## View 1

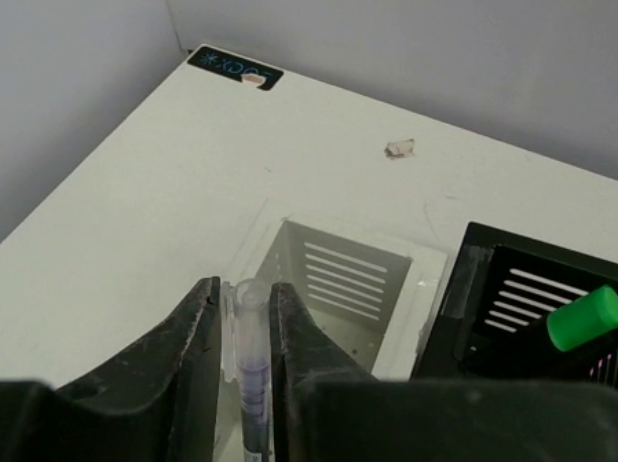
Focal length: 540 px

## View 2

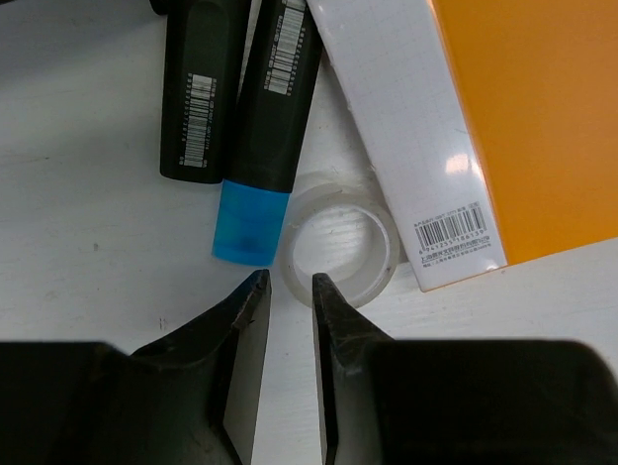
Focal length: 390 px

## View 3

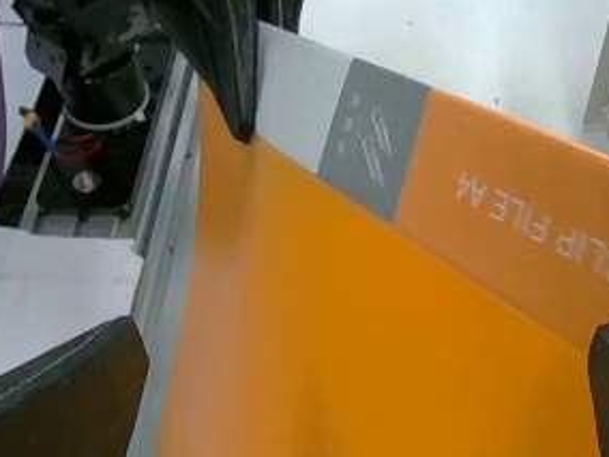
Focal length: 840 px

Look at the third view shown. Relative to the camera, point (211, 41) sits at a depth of 31.6 centimetres.
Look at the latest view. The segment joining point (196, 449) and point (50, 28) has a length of 34.2 centimetres.
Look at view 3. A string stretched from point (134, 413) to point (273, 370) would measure 11.6 centimetres.
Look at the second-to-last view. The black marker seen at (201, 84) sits 13.4 centimetres from the camera.
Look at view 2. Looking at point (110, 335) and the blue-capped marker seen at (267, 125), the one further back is point (110, 335).
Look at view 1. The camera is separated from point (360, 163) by 50.3 centimetres.
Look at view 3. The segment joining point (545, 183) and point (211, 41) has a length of 18.4 centimetres.
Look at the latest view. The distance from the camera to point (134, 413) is 15.0 centimetres.
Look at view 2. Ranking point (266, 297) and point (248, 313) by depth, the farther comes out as point (266, 297).
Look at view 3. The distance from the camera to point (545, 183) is 16.1 centimetres.
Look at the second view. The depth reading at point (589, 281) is 19.2 centimetres.
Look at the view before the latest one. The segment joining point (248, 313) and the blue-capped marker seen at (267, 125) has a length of 7.1 centimetres.
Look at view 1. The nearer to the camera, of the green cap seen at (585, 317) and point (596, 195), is the green cap seen at (585, 317).
